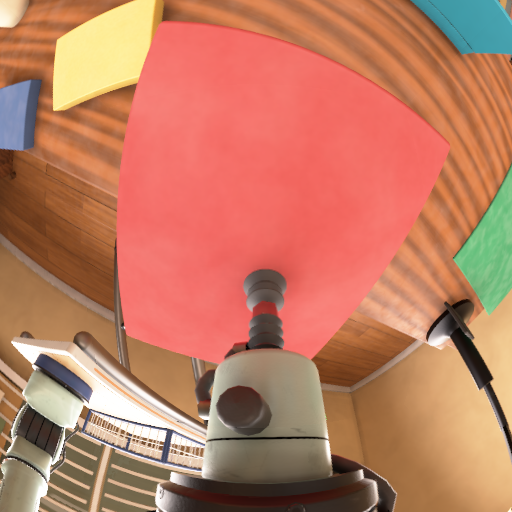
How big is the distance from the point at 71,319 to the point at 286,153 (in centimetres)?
210.0

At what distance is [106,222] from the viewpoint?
3.862 feet

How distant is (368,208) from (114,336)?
6.591ft

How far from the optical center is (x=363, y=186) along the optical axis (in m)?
0.092

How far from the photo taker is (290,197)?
0.317 ft

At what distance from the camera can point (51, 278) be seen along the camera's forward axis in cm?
141.6

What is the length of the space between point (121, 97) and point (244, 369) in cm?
41.6

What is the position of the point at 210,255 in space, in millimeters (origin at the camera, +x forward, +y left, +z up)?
(114, 24, 0)

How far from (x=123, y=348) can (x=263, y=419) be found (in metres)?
1.083

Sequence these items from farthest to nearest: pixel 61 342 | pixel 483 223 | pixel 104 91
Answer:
1. pixel 483 223
2. pixel 61 342
3. pixel 104 91

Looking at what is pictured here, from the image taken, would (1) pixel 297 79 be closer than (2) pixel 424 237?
Yes

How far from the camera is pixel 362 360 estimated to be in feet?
6.405

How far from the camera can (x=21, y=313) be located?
1.020 m

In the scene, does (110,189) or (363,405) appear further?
(363,405)

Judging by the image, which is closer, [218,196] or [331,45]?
[218,196]

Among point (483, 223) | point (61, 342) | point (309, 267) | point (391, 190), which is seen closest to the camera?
point (391, 190)

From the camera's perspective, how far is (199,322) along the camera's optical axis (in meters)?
0.143

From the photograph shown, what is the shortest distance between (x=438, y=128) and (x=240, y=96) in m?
0.422

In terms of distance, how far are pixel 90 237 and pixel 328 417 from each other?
9.206 ft

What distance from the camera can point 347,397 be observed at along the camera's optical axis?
7.225ft

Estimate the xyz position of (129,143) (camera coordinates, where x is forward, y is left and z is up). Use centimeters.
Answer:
(8.2, 6.0, 5.3)

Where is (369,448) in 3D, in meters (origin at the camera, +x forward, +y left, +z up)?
(1.526, -1.266, -2.146)

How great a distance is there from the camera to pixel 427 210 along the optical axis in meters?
0.341
